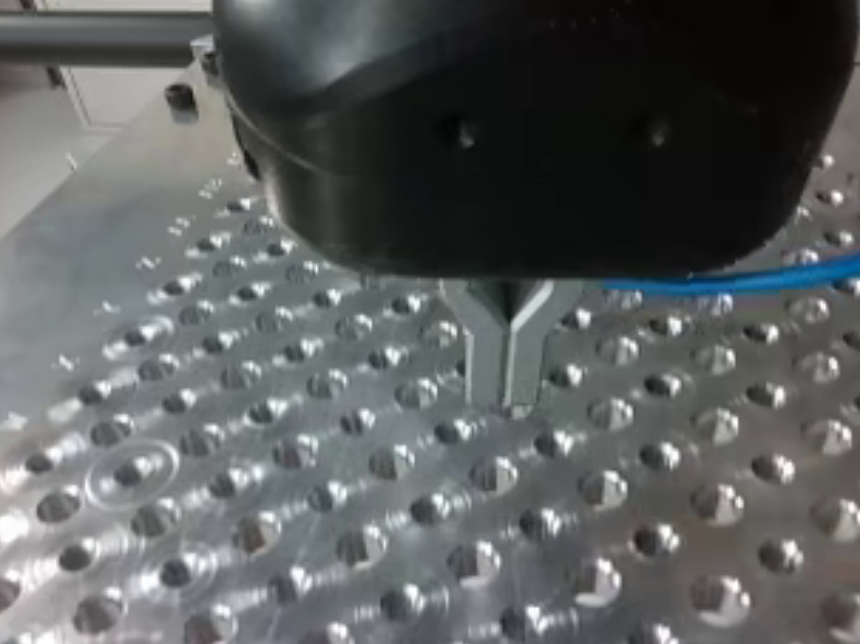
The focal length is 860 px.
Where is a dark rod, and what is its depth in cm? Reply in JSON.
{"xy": [58, 38], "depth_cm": 47.0}
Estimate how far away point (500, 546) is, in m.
0.147
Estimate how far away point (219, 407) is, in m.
0.183
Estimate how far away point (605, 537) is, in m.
0.145
